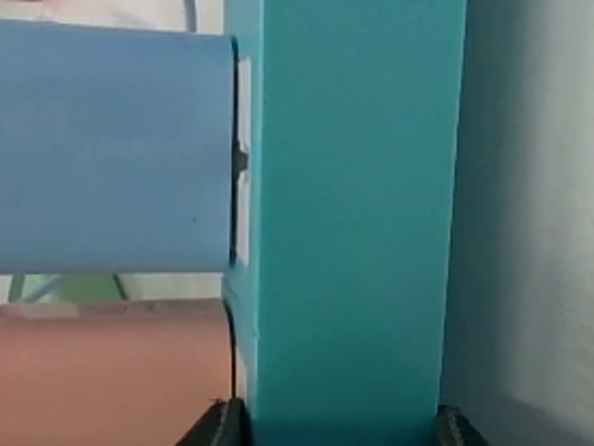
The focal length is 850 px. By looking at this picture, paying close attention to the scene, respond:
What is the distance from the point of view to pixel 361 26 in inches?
4.90

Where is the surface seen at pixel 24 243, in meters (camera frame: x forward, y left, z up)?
(0.143, 0.045, -0.004)

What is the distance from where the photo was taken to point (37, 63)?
0.141 metres

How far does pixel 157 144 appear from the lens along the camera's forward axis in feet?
0.473

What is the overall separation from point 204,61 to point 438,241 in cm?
4.9

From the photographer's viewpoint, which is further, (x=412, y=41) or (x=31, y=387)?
(x=31, y=387)

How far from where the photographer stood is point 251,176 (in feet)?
0.423

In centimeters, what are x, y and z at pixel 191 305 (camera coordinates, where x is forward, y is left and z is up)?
(16.1, 2.0, -1.6)

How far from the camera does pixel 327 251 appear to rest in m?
0.128

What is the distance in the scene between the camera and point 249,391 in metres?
0.136

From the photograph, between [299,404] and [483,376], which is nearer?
[299,404]

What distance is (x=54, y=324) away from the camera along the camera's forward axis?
153 millimetres

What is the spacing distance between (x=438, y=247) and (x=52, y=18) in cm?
24.2

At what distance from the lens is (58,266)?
0.146m

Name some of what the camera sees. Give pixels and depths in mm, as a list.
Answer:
- teal power strip [354,119]: 126 mm

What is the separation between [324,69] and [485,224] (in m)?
0.045

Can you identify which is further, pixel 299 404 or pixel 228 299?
pixel 228 299

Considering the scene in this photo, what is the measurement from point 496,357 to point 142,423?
0.065 metres
